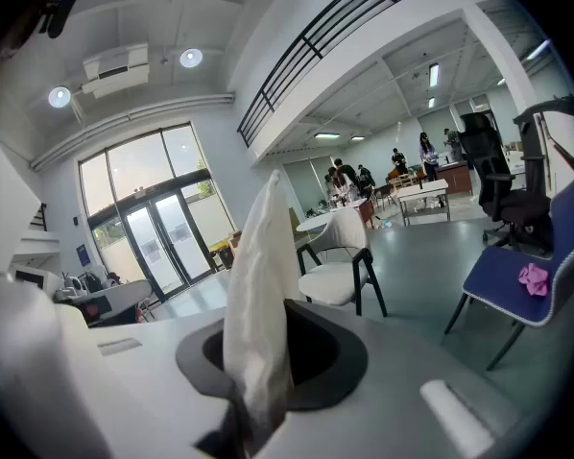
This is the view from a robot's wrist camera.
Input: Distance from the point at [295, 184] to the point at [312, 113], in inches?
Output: That's roughly 98.2 in.
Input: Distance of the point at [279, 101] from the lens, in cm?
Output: Around 251.6 cm.
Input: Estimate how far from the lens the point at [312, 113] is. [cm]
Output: Roughly 277.5 cm.
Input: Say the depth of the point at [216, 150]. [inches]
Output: Roughly 138.7 in.
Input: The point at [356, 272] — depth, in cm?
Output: Approximately 63.1 cm.
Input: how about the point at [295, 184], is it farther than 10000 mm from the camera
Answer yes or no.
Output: no
